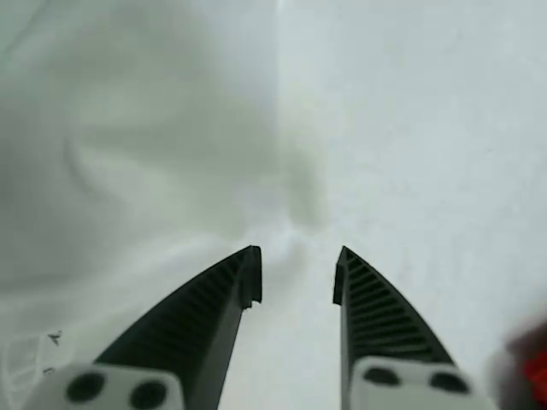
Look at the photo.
Input: How far does the camera sit from the white shirt near (x=128, y=171), in centimeters?
Output: Somewhere near 13.3 cm.
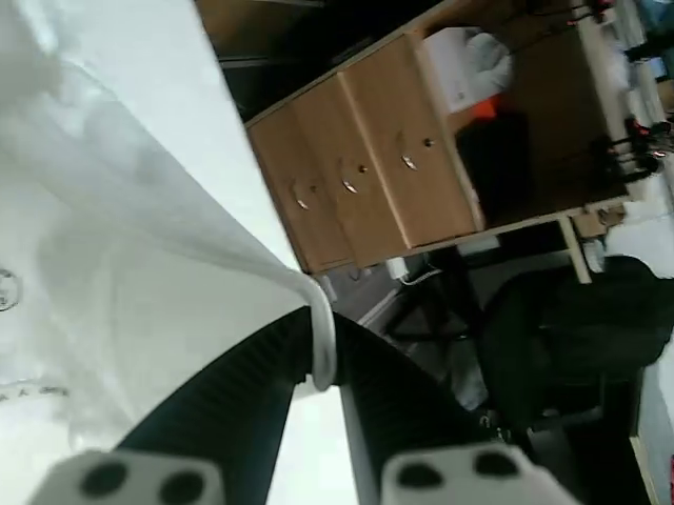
Input: How far does the camera sit from the wooden cabinet near (x=369, y=178), in centimeters?
Output: Somewhere near 139.7 cm.
